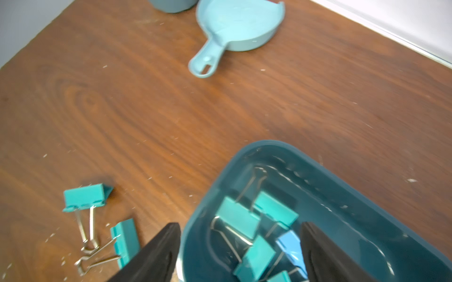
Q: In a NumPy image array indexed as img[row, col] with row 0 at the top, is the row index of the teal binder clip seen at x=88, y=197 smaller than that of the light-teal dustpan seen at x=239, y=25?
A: no
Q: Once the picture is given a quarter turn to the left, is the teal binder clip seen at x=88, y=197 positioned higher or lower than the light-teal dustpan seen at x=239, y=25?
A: lower
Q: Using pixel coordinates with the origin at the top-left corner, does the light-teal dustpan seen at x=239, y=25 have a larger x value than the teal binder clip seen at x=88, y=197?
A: yes
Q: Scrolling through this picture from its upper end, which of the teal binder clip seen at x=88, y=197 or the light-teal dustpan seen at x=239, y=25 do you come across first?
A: the light-teal dustpan
